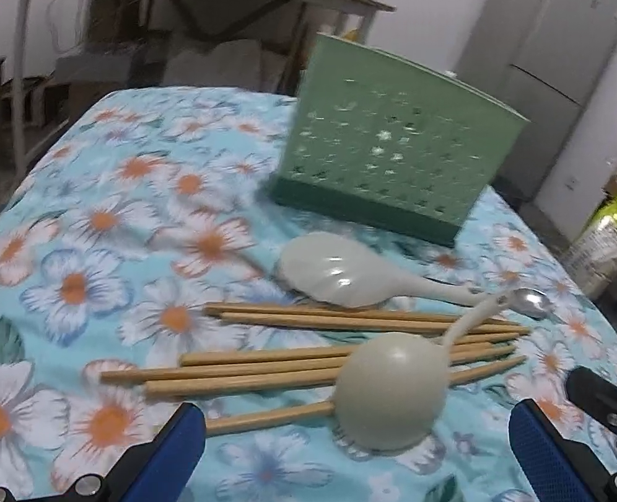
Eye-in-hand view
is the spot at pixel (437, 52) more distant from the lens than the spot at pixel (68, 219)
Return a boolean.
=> true
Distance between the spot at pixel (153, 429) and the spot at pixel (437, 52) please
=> 256.0 cm
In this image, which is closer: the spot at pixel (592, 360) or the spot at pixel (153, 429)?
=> the spot at pixel (153, 429)
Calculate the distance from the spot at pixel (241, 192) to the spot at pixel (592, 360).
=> 33.2 cm
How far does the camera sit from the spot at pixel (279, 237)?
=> 26.9 cm
